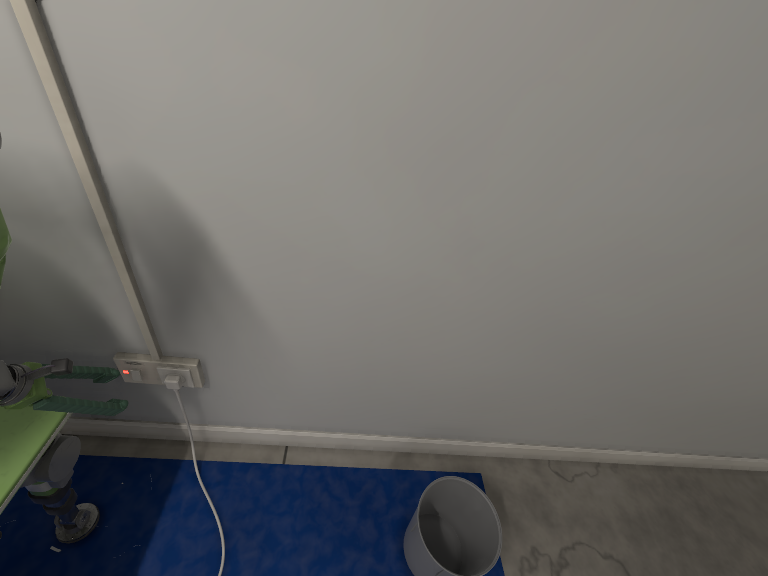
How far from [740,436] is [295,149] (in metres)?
1.952

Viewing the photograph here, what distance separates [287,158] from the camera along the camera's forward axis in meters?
0.600

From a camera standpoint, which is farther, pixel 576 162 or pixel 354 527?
pixel 354 527

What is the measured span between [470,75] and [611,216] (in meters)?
0.412

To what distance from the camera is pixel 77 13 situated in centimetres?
46.5

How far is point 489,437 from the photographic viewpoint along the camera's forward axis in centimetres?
131.3

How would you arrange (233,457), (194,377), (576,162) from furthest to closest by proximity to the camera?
(233,457), (194,377), (576,162)

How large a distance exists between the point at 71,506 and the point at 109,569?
0.699 feet

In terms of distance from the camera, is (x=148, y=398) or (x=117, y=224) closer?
(x=117, y=224)

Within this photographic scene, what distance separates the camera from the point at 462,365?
1009 millimetres

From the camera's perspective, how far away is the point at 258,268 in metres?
0.755

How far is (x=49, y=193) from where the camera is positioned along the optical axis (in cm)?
62.8

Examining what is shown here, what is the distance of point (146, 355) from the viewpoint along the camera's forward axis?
0.926m

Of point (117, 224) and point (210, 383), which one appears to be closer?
point (117, 224)

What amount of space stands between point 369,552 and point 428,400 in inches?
19.78

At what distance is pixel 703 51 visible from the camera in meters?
0.516

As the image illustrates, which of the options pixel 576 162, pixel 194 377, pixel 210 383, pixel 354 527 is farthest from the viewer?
pixel 354 527

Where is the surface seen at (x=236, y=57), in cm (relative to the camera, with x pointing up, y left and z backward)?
(33.8, 21.6, -50.3)

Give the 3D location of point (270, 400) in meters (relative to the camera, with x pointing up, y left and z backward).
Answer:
(-0.361, 0.364, -1.099)

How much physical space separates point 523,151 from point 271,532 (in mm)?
1257

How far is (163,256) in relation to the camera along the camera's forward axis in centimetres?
72.6

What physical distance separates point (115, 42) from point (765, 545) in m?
2.448

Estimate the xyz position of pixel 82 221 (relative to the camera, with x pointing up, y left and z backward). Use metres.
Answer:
(0.129, 0.587, -0.667)
